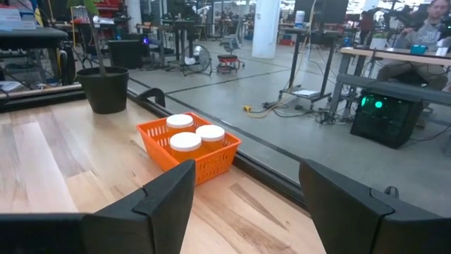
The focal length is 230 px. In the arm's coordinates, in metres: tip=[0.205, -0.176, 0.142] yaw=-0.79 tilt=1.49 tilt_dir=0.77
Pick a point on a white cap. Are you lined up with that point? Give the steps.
White cap: at (212, 133)
Where the gripper would land if lowered vertically: below the picture
Offset right in the picture: about -0.025 m
Offset up in the picture: about 0.228 m
Picture right, in the arm's axes = (cos(yaw), sin(yaw)) = (cos(-0.79), sin(-0.79)) = (0.704, -0.710)
Picture up, in the arm's axes = (-sin(yaw), cos(yaw)) = (0.710, 0.704)
Move = offset right * picture right + offset up * picture up = -0.025 * (0.704, -0.710) + 0.228 * (0.710, 0.704) = (0.144, 0.178) m
Target = tip + move = (0.205, -0.176) + (0.144, 0.178) = (0.349, 0.002) m
Length of the move = sqrt(0.144^2 + 0.178^2) = 0.229 m
Lined up (within 0.02 m)? 0.229 >= 0.02, so no
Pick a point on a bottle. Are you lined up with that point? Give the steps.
Bottle: at (185, 141)
Where the gripper would land if lowered vertically: below the picture
Offset right in the picture: about -0.062 m
Offset up in the picture: about 0.201 m
Picture right, in the arm's axes = (cos(yaw), sin(yaw)) = (cos(-0.79), sin(-0.79)) = (0.704, -0.710)
Picture up, in the arm's axes = (-sin(yaw), cos(yaw)) = (0.710, 0.704)
Move = offset right * picture right + offset up * picture up = -0.062 * (0.704, -0.710) + 0.201 * (0.710, 0.704) = (0.099, 0.186) m
Target = tip + move = (0.205, -0.176) + (0.099, 0.186) = (0.304, 0.010) m
Length of the move = sqrt(0.099^2 + 0.186^2) = 0.211 m
Lined up (within 0.02 m)? 0.211 >= 0.02, so no
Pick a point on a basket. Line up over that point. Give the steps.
Basket: at (213, 164)
Where the gripper would land if lowered vertically: below the picture
Offset right in the picture: about -0.019 m
Offset up in the picture: about 0.196 m
Picture right, in the arm's axes = (cos(yaw), sin(yaw)) = (cos(-0.79), sin(-0.79)) = (0.704, -0.710)
Picture up, in the arm's axes = (-sin(yaw), cos(yaw)) = (0.710, 0.704)
Move = offset right * picture right + offset up * picture up = -0.019 * (0.704, -0.710) + 0.196 * (0.710, 0.704) = (0.126, 0.151) m
Target = tip + move = (0.205, -0.176) + (0.126, 0.151) = (0.331, -0.025) m
Length of the move = sqrt(0.126^2 + 0.151^2) = 0.197 m
Lined up to begin with (within 0.02 m)? 0.197 >= 0.02, so no
